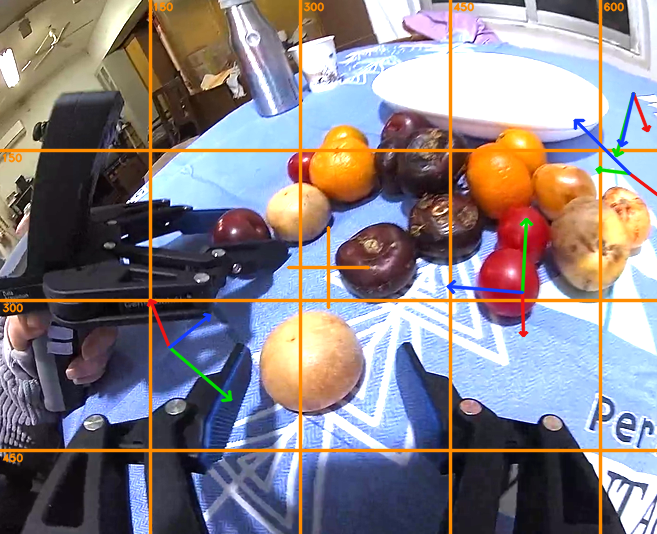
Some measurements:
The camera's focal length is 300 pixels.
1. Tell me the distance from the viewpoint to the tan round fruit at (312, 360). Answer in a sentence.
I'd say 4.3 inches.
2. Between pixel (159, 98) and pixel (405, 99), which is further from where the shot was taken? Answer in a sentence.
Pixel (159, 98) is further.
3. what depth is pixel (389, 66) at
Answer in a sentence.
I'd estimate 16.4 inches.
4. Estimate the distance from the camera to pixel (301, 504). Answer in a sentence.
Pixel (301, 504) sits about 3.6 inches away.
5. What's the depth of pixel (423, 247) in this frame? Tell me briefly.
Somewhere near 5.9 inches.
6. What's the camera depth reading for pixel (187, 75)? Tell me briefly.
Around 61.1 inches.
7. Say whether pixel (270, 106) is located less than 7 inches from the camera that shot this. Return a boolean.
False
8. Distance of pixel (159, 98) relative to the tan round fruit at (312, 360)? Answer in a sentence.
The distance is about 83.4 inches.
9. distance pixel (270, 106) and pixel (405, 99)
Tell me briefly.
About 8.1 inches.
